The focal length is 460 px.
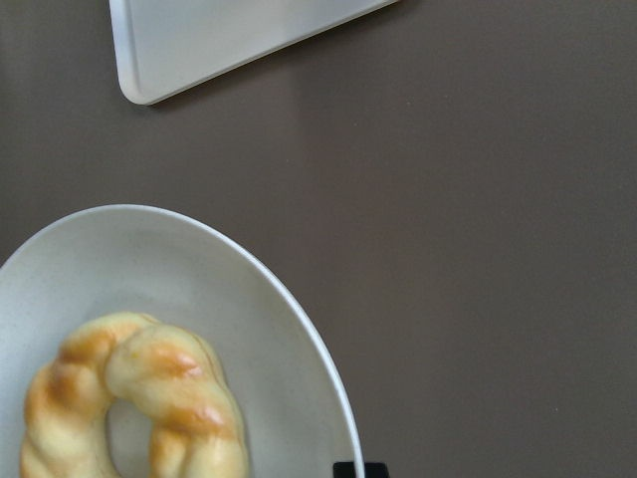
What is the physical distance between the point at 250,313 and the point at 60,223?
0.278 feet

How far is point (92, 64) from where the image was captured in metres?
0.461

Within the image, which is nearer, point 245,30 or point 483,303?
point 483,303

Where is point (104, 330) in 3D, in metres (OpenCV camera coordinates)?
(-0.083, 0.036, 0.177)

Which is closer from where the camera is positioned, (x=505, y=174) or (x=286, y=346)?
(x=286, y=346)

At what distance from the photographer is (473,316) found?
304mm

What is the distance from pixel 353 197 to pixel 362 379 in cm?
13.3

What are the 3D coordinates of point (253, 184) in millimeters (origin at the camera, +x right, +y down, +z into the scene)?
(-55, -43, 379)

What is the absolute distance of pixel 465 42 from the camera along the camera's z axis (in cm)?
31.3

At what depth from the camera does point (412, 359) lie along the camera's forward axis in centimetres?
31.9

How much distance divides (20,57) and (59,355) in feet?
1.538

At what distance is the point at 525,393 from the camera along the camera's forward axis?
0.951 feet

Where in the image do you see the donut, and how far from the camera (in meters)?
[143, 406], 0.167 meters

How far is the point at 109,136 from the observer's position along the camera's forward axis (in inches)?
17.61

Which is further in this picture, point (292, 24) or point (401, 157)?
point (292, 24)

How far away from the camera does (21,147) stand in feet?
1.646

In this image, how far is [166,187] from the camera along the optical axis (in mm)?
416

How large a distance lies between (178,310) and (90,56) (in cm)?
39.3
